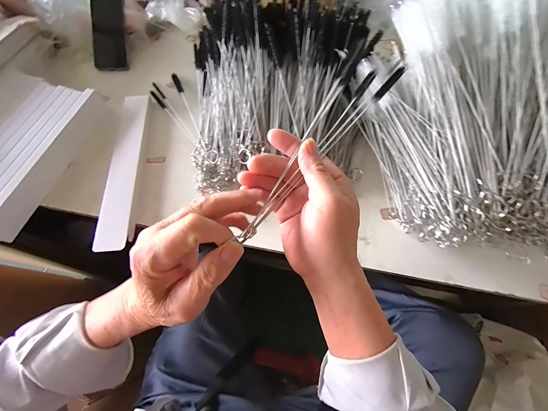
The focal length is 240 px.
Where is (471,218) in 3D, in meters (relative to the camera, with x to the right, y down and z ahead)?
(0.281, 0.018, 0.334)

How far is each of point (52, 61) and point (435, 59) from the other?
0.77 metres

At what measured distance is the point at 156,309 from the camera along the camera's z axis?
0.591 feet

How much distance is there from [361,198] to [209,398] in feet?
1.38

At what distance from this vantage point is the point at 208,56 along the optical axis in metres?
0.45

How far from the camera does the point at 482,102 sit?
1.074 feet

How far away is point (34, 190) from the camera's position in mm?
403

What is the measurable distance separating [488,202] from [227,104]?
1.422 ft

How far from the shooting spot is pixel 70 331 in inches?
8.63

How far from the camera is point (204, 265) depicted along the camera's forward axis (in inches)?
6.99

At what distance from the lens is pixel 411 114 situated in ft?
1.27

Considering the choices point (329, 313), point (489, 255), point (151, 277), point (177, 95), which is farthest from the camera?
point (177, 95)

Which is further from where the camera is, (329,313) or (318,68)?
(318,68)

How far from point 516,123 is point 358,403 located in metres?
0.39

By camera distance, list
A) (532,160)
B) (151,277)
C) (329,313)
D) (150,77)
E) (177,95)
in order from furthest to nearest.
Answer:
(150,77)
(177,95)
(532,160)
(329,313)
(151,277)

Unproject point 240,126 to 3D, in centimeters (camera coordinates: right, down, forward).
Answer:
(-5.9, -13.8, 41.1)

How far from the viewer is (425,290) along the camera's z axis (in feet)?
2.95

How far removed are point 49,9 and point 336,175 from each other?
2.438ft

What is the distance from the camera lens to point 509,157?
1.025 feet

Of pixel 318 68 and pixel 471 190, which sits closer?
pixel 471 190

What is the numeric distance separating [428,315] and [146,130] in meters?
0.65

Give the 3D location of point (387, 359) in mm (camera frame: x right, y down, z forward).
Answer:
(99, 135, 206)
